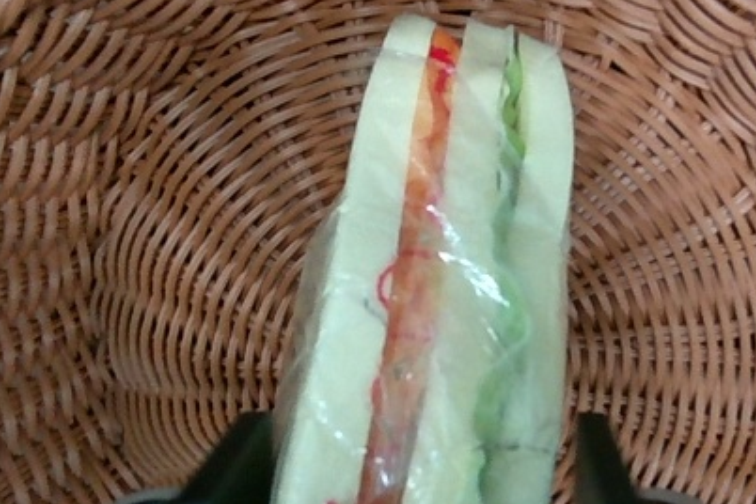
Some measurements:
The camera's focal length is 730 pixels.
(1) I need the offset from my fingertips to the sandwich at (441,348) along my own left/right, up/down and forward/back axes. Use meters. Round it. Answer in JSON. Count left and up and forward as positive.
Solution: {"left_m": 0.00, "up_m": 0.03, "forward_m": -0.02}
